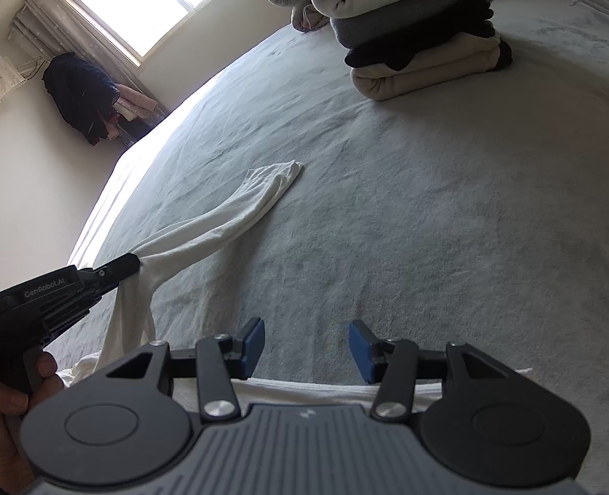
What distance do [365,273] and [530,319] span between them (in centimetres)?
11.3

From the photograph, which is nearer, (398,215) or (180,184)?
(398,215)

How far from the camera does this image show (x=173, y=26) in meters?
1.779

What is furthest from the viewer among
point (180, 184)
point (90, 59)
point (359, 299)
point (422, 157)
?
point (90, 59)

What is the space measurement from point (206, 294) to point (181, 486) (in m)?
0.271

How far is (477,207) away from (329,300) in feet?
0.402

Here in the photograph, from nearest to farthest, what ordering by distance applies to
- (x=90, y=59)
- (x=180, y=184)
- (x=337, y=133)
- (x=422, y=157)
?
(x=422, y=157)
(x=337, y=133)
(x=180, y=184)
(x=90, y=59)

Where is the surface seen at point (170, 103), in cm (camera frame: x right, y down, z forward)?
(-123.8, -134.6, 227.7)

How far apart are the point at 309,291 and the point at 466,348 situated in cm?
14.6

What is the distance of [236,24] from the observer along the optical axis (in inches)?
71.73

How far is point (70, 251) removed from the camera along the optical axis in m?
1.657

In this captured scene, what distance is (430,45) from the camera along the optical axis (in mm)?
226

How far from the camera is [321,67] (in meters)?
0.476

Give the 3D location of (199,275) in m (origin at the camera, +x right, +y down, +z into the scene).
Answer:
(-0.120, 0.031, 0.319)

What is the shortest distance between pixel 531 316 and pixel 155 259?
0.894 feet

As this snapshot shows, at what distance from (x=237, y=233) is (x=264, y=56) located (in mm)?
894

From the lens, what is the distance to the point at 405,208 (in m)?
0.209

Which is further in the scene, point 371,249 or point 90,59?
point 90,59

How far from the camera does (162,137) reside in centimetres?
108.6

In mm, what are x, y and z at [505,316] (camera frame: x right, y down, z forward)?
(110, 37, 129)

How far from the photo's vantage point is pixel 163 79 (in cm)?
209.3

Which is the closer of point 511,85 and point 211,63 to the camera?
point 511,85

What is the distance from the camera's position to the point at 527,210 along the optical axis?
0.147 meters
